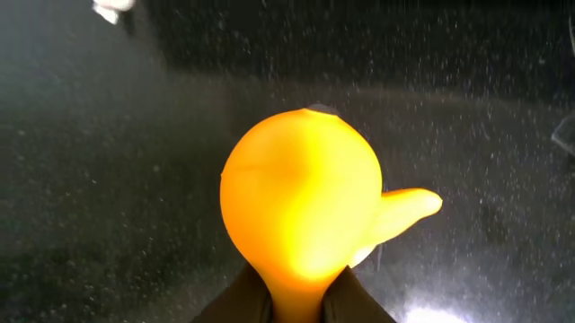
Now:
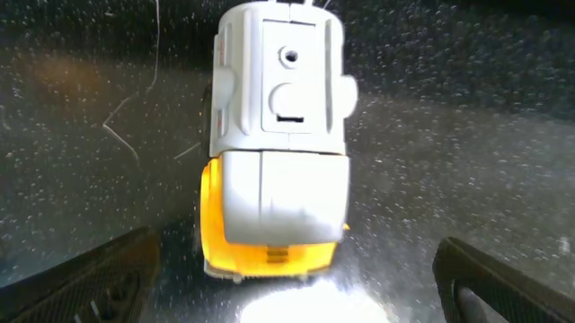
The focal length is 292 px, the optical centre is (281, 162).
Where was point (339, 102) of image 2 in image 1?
out of view
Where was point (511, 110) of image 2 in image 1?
out of view
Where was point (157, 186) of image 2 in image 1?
out of view
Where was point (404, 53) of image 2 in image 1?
out of view
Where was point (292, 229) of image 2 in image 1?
out of view
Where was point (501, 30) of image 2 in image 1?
out of view
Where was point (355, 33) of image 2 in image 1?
out of view
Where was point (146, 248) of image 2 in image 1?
on the gripper
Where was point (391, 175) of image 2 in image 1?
out of view
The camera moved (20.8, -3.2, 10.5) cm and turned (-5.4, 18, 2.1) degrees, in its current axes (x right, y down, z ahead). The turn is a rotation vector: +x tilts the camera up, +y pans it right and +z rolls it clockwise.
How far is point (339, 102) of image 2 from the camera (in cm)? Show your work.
In image 1: out of view, so can't triangulate
Estimated depth ≈ 9.6 cm
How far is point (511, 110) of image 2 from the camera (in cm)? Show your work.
In image 1: out of view, so can't triangulate
Estimated depth ≈ 19.2 cm
